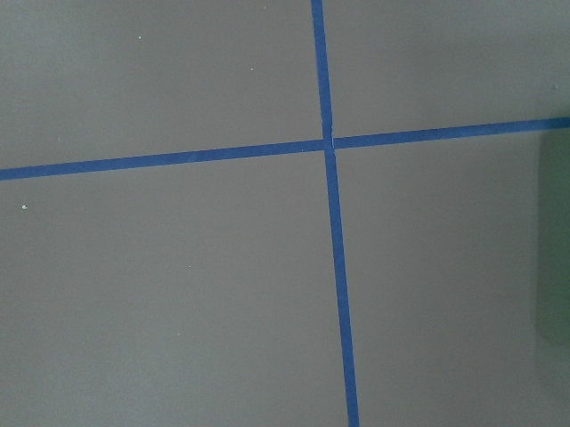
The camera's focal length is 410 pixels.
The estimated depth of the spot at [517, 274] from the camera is 37.0 cm.
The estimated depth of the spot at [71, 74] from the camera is 36.9 cm.
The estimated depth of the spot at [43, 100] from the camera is 37.0 cm.
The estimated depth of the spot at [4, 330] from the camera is 37.8 cm.
